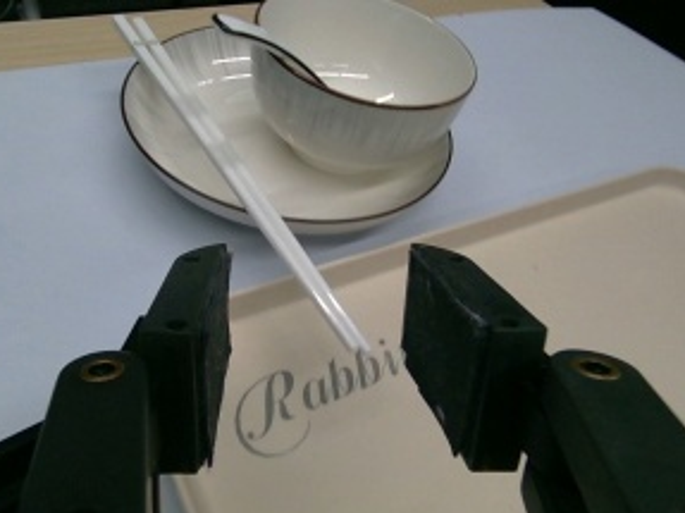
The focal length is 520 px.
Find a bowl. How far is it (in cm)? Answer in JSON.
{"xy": [390, 60], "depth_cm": 30.0}
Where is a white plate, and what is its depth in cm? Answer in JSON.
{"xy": [328, 204], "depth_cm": 27.8}
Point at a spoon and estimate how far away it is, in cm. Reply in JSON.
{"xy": [232, 25], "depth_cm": 20.9}
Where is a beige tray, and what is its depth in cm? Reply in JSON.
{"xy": [640, 261], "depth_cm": 29.6}
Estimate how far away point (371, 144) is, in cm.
24.2
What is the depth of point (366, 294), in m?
0.247
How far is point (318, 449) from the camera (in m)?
0.197
